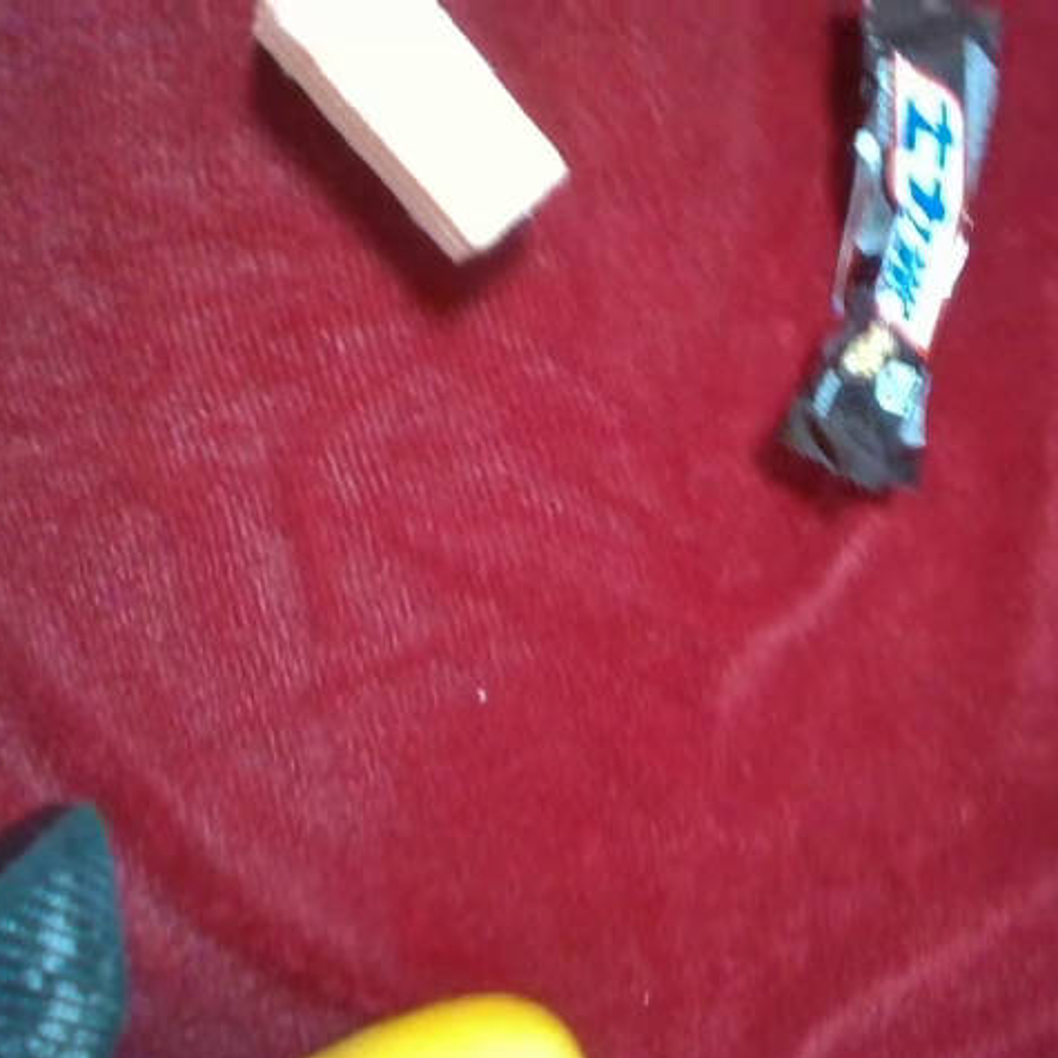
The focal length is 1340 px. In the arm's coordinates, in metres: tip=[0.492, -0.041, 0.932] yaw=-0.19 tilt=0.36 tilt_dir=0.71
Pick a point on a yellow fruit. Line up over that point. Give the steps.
Yellow fruit: at (477, 1030)
Spot straight below the gripper: (407, 576)
Gap right in the image ≈ 0.010 m
Gap up in the image ≈ -0.096 m
Image right, in the arm's axes = (cos(yaw), sin(yaw)) = (cos(-0.19), sin(-0.19)) = (0.982, -0.189)
Image up, in the arm's axes = (-sin(yaw), cos(yaw)) = (0.189, 0.982)
Move = gap right × image right + gap up × image up = 0.010 × (0.982, -0.189) + (-0.096) × (0.189, 0.982) = (-0.008, -0.096) m
Target = tip + move = (0.492, -0.041) + (-0.008, -0.096) = (0.484, -0.137) m
Length of the move = √((-0.008)² + (-0.096)²) = 0.096 m
Lined up before moving (within 0.02 m)? 0.096 ≥ 0.02, so no
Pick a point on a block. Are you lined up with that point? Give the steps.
Block: at (388, 67)
Spot straight below the gripper: (407, 576)
Gap right in the image ≈ -0.005 m
Gap up in the image ≈ 0.109 m
Image right, in the arm's axes = (cos(yaw), sin(yaw)) = (cos(-0.19), sin(-0.19)) = (0.982, -0.189)
Image up, in the arm's axes = (-sin(yaw), cos(yaw)) = (0.189, 0.982)
Move = gap right × image right + gap up × image up = -0.005 × (0.982, -0.189) + 0.109 × (0.189, 0.982) = (0.016, 0.108) m
Target = tip + move = (0.492, -0.041) + (0.016, 0.108) = (0.508, 0.067) m
Length of the move = √(0.016² + 0.108²) = 0.109 m
Lined up (within 0.02 m)? 0.109 ≥ 0.02, so no
